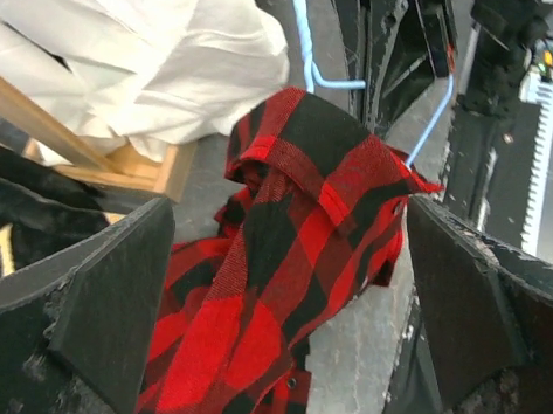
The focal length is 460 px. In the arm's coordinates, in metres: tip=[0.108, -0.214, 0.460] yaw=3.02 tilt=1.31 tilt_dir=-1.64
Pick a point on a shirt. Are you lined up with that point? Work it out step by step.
Shirt: at (312, 226)
Where the gripper would land if lowered straight down: (329, 263)
Offset right in the image ≈ -0.005 m
Offset up in the image ≈ 0.014 m
Image right, in the arm's axes = (cos(yaw), sin(yaw)) = (cos(3.02), sin(3.02)) = (-0.993, 0.121)
Image up, in the arm's axes = (-sin(yaw), cos(yaw)) = (-0.121, -0.993)
Move = offset right × image right + offset up × image up = -0.005 × (-0.993, 0.121) + 0.014 × (-0.121, -0.993) = (0.003, -0.015) m
Goal = tip + move = (0.108, -0.214) + (0.003, -0.015) = (0.111, -0.229) m
Length of the move = √(0.003² + (-0.015)²) = 0.015 m
Lined up (within 0.02 m)? 0.015 < 0.02, so yes
